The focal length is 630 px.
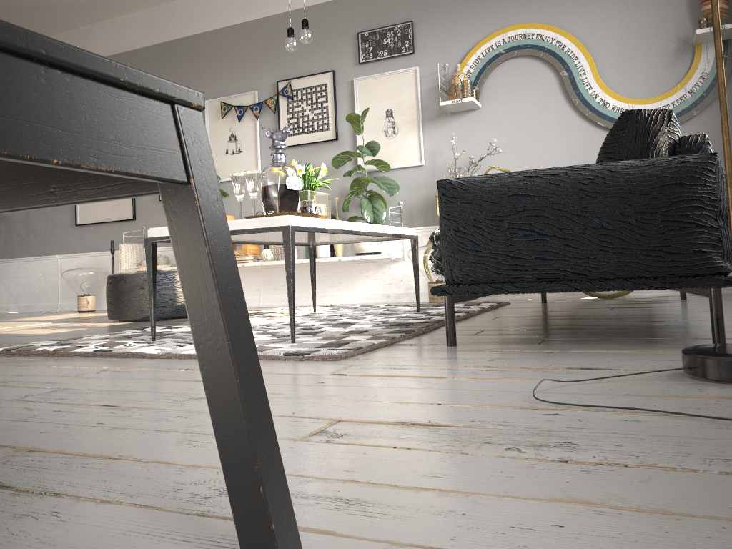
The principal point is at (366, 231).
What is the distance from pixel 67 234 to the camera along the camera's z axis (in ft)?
22.0

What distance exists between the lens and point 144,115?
1.70ft

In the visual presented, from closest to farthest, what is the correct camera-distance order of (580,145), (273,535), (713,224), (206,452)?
1. (273,535)
2. (206,452)
3. (713,224)
4. (580,145)

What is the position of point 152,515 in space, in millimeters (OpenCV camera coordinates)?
(-259, 344, 767)

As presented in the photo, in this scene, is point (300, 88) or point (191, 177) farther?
point (300, 88)

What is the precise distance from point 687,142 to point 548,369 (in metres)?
0.99

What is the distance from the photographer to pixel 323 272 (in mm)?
5433

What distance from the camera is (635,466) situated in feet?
2.80

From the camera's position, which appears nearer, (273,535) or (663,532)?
(273,535)

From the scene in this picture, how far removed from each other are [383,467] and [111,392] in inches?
39.5

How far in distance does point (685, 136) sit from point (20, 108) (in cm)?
216

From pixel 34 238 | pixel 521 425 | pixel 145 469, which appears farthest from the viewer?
pixel 34 238

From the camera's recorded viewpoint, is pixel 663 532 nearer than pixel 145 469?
Yes

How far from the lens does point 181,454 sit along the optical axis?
1017 mm

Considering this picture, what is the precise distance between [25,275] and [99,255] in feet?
3.72

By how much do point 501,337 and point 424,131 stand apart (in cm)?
294

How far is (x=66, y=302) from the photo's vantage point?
669 centimetres

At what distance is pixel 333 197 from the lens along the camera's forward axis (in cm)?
542

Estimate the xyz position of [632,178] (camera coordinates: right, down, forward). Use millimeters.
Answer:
(813, -162, 1932)

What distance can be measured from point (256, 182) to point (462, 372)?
143 cm

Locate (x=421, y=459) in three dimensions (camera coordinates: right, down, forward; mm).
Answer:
(82, 336, 932)

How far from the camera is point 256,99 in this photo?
5741 mm

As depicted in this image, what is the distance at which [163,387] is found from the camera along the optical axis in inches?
66.1
